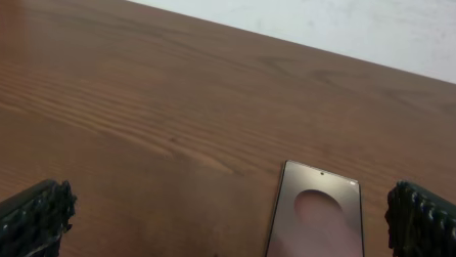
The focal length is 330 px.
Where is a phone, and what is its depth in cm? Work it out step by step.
Pixel: (315, 234)
Edges: (274, 213), (360, 213)
Size in pixels = 360 - 274 = 86 px
Physical size ≈ 7.9 cm
Depth = focal length × physical size / size in pixels = 330 × 7.9 / 86 = 30.3 cm
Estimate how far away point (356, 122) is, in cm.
43.3
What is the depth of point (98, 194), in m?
0.274
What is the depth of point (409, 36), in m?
0.568
